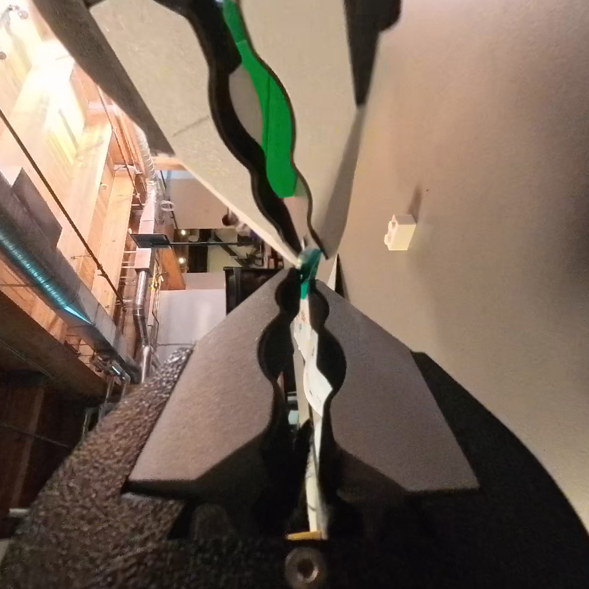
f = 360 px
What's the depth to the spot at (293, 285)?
From the lens, the spot at (293, 285) is about 128 millimeters away.
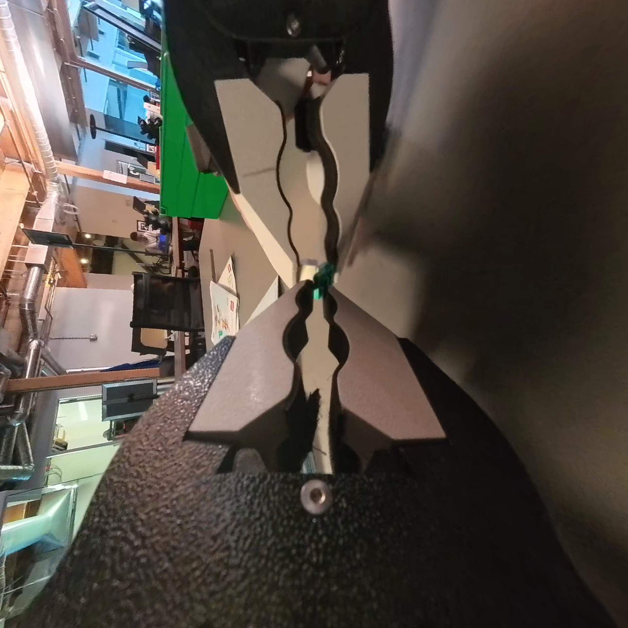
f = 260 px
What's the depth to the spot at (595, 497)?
From the lens, the spot at (595, 497) is about 76 millimeters away.
